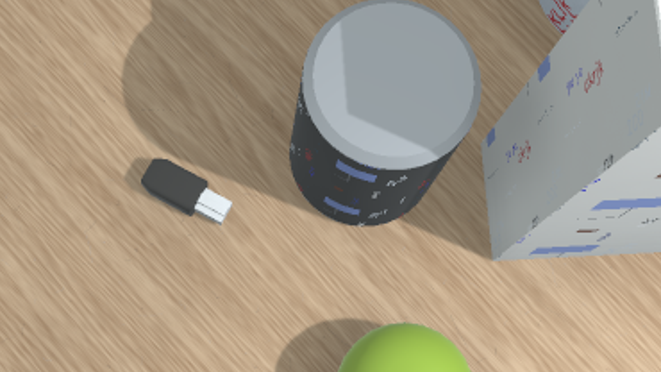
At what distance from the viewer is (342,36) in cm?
42.9

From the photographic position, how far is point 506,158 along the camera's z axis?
1.613ft

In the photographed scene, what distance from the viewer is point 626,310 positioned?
0.523m

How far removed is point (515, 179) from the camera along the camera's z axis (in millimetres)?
478

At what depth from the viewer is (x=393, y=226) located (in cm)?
52.4

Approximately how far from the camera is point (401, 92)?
42.5cm

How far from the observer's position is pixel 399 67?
0.428 m

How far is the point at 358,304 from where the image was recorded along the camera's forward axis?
511 millimetres
